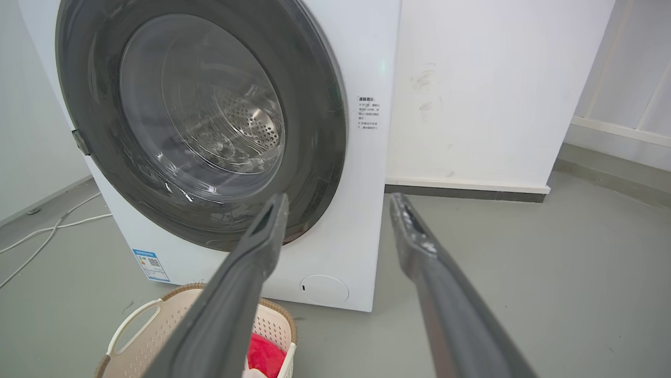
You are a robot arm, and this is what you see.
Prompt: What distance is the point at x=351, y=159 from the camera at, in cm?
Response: 41.8

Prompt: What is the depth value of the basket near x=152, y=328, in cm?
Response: 49.6

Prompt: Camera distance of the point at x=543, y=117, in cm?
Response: 89.9

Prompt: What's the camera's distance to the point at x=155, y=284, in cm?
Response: 74.3

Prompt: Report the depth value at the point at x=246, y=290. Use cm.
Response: 7.1

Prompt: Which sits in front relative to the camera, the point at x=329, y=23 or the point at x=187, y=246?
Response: point at x=329, y=23

